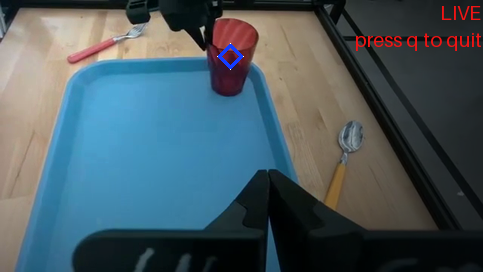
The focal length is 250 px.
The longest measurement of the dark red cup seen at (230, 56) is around 12.8 centimeters.
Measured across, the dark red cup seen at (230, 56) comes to 7.1 centimeters.
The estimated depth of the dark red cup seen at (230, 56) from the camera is 36.8 centimeters.
